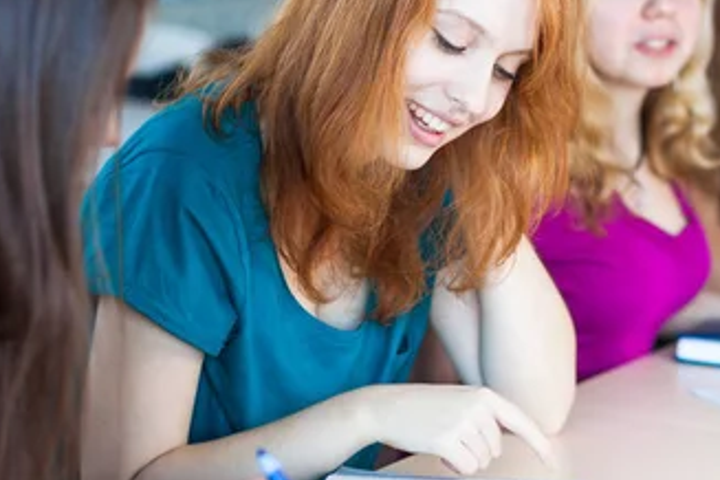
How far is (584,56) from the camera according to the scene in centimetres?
231

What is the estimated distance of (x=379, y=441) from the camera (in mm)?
1726

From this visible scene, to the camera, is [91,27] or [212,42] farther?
[212,42]

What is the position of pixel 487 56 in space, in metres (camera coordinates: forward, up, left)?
(1.73, 0.17, -0.12)

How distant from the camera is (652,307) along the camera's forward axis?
2382mm

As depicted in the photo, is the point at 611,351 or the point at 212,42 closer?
the point at 611,351

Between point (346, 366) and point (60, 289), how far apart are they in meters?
0.72

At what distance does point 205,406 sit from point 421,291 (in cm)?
25

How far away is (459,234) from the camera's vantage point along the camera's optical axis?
1.92m

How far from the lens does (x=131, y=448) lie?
1.71 meters

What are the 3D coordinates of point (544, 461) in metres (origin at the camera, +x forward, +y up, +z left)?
(1.77, -0.21, -0.18)

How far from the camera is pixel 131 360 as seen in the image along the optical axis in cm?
172

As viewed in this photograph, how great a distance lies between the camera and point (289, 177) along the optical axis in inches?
70.3

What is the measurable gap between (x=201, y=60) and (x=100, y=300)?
0.31 metres

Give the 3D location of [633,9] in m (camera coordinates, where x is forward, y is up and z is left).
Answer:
(2.31, 0.29, -0.34)

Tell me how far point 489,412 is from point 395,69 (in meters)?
0.33

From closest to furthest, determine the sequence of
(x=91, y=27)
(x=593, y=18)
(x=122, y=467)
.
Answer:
(x=91, y=27) → (x=122, y=467) → (x=593, y=18)

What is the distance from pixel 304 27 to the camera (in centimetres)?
176

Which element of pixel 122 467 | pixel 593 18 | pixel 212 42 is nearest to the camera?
pixel 122 467

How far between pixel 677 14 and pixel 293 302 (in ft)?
2.51

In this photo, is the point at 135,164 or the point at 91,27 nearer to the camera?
the point at 91,27

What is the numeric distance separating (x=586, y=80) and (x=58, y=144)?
4.27ft

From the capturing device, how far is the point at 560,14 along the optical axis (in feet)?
5.85
